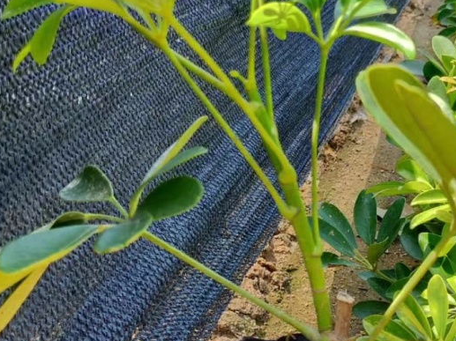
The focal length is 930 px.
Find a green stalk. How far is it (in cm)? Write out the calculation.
Location: (283, 178)
Edges: (174, 19), (332, 330)
Size in pixels = √((332 − 174)² + (330 − 19)²) = 349 px
Physical size ≈ 14.8 cm
Distance from the camera = focal length × physical size ÷ size in pixels = 930 × 14.8 ÷ 349 = 39.4 cm
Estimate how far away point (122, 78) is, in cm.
52.3
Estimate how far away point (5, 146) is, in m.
0.413
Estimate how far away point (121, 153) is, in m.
0.520
